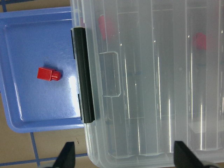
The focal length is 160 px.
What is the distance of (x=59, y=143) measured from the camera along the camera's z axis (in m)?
0.50

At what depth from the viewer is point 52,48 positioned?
0.45 m

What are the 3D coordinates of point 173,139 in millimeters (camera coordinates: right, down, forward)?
(118, 108, 315)

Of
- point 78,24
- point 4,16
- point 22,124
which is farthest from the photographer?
point 22,124

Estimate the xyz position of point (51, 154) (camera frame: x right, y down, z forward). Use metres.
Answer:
(-0.194, 0.223, 0.508)

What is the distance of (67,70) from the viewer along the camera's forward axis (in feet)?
1.53

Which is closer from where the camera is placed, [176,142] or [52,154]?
[176,142]

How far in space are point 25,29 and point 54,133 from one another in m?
0.31

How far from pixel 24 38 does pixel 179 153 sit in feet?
1.54

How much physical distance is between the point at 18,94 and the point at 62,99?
5.05 inches

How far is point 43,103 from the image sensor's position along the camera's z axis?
47.9 cm

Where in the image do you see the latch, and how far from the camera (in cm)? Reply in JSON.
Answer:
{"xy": [85, 75], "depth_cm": 29.8}

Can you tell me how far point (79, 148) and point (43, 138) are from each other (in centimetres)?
11.3

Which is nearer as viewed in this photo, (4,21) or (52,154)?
(4,21)

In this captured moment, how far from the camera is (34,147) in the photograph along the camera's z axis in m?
0.50

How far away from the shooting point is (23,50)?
453 mm

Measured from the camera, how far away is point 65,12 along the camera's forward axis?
41.5 centimetres

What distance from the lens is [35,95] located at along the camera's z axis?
1.557 feet
